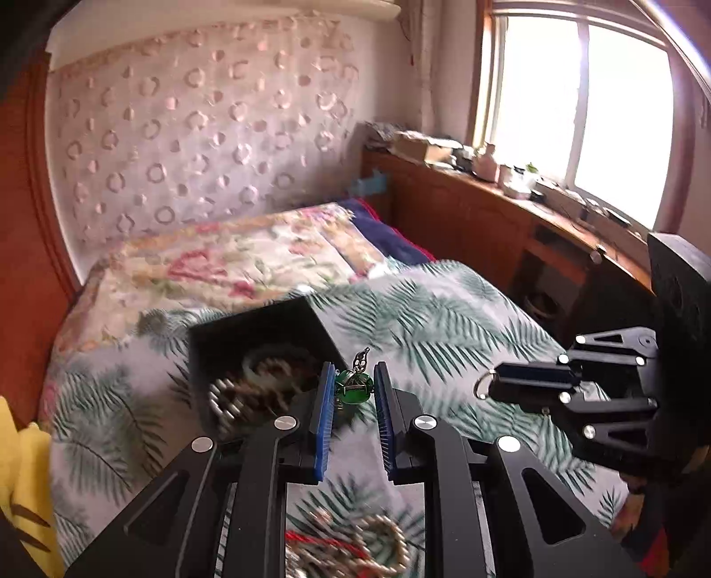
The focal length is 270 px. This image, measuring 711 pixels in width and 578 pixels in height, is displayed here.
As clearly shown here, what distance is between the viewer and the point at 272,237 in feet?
3.752

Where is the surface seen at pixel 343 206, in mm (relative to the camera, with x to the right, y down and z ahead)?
(-65, -528, 1439)

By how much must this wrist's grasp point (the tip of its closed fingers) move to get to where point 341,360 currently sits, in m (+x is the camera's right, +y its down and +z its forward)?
(-0.011, 0.013, 0.094)

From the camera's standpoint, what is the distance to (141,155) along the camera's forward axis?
120.8 centimetres

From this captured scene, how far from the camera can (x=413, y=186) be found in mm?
1676

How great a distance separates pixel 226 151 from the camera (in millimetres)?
1547

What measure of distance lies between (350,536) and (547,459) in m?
0.205

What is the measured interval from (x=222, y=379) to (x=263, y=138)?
1928mm

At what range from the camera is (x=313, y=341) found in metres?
0.276

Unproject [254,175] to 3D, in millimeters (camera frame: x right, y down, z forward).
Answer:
(-739, -931, 1759)

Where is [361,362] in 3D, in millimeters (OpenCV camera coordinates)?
(3, 31, 142)

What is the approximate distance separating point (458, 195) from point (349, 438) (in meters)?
1.499

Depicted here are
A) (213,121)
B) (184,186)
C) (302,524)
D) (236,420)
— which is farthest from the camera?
(184,186)

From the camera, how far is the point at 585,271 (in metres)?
0.858

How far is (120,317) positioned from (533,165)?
6.784 ft

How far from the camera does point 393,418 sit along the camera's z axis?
0.279ft

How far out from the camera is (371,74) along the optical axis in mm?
1618

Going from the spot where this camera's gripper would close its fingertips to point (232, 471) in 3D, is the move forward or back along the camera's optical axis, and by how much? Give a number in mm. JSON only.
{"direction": "back", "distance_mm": 68}

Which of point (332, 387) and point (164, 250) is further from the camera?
point (164, 250)

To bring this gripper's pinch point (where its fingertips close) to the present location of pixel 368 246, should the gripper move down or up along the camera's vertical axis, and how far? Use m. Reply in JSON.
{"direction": "up", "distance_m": 0.266}

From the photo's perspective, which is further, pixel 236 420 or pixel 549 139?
pixel 549 139

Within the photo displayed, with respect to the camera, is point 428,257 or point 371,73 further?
point 371,73

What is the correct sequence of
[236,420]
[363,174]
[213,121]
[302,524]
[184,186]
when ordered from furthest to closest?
[363,174] > [184,186] > [213,121] > [236,420] > [302,524]

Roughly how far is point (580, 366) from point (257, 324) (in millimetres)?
283

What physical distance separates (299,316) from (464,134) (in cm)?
199.1

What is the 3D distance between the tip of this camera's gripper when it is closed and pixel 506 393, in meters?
0.095

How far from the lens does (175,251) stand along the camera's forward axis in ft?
3.341
